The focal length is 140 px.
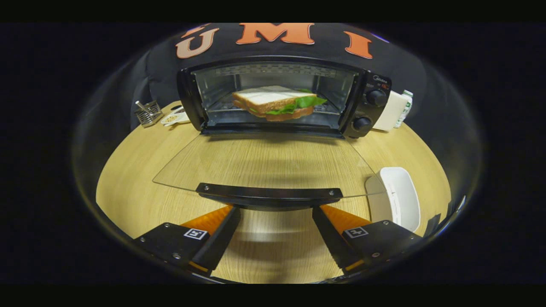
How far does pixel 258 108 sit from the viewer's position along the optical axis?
181mm

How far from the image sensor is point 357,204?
181 mm

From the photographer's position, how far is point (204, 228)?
88 mm

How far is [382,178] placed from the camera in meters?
0.15

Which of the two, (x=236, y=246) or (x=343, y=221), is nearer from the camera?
(x=343, y=221)

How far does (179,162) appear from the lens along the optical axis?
9.18 inches

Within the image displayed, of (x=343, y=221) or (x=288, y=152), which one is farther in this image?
(x=288, y=152)

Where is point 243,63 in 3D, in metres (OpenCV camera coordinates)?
(-0.051, -0.171, 0.164)

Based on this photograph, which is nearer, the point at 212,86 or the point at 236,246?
the point at 236,246

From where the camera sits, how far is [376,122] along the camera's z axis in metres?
0.28

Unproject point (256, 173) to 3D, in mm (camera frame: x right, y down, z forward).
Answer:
(-31, 27, 220)

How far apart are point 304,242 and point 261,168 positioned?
0.15 m

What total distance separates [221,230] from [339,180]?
192 millimetres

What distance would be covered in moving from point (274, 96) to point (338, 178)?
18.4cm

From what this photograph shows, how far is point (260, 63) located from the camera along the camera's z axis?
16.6 centimetres

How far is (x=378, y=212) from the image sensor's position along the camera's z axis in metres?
0.14

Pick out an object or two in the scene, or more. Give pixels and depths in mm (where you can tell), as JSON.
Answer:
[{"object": "glass door", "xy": [264, 164]}, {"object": "toaster oven", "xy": [283, 97], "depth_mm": 186}, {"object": "table", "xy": [128, 188]}, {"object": "white dish", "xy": [401, 198]}]
